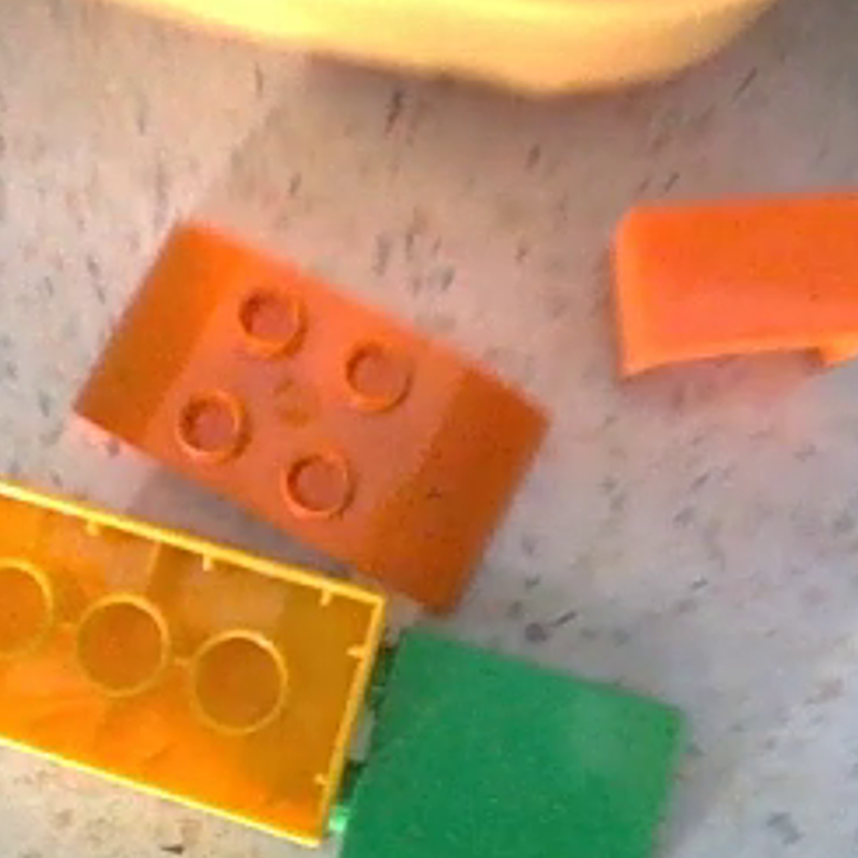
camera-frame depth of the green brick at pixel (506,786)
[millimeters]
~174 mm
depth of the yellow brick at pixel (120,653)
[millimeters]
~176 mm
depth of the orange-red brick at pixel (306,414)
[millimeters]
~182 mm
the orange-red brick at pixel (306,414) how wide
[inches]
~1.2 in
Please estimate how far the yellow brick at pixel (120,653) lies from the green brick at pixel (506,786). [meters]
~0.052 m
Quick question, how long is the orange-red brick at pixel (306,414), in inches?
~2.4 in
